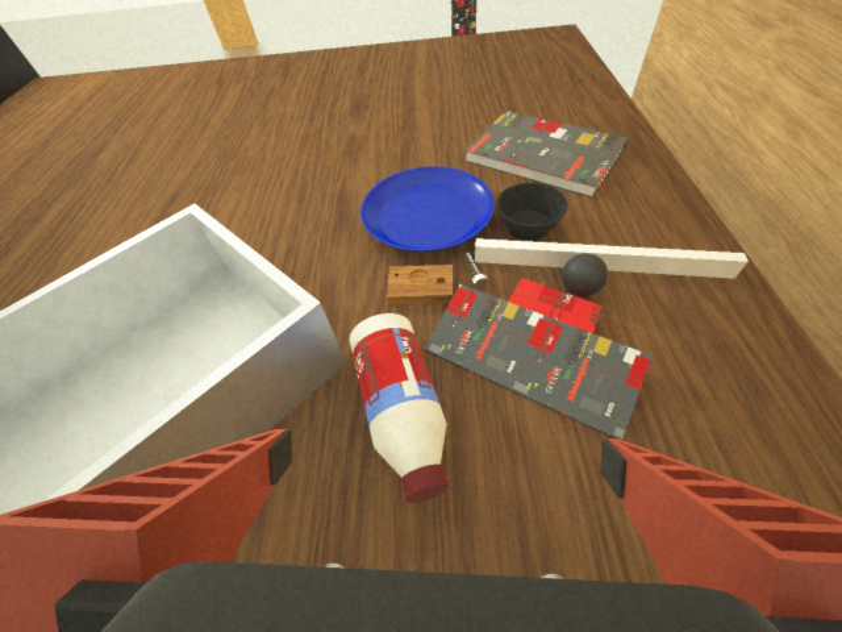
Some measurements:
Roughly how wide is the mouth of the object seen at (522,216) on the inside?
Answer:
7 centimetres.
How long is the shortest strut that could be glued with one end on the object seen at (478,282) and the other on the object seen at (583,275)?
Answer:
7 centimetres.
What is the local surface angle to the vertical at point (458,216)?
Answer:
90°.
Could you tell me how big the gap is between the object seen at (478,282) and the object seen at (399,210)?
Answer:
1 centimetre.
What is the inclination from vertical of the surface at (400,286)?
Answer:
90°.
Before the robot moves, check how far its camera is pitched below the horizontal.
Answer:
52°.
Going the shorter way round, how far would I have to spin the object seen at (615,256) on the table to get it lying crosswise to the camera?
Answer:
10°.
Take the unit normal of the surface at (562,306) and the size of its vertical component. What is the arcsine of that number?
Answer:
90°.
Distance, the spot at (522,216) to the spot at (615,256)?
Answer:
11 centimetres.
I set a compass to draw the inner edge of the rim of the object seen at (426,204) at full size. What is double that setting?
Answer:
15 centimetres.
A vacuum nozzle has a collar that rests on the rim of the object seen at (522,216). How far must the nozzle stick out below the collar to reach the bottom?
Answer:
3 centimetres.
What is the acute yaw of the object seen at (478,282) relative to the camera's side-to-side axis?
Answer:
75°.
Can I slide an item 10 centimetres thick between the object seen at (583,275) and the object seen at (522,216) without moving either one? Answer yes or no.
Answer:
No.
